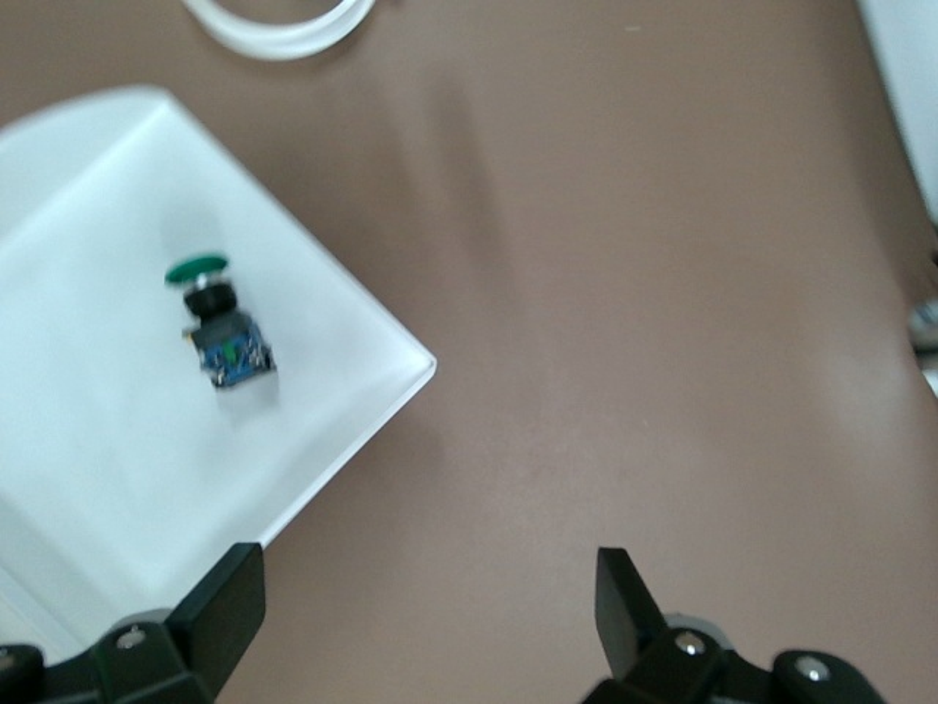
Would you disagree or agree that, from the camera's view, the white curved plastic strip at (274, 43) is not on the gripper's left?
Disagree.
With x growing to the right, is centre_x minus the white curved plastic strip at (274, 43)'s x greater than zero?
Yes.
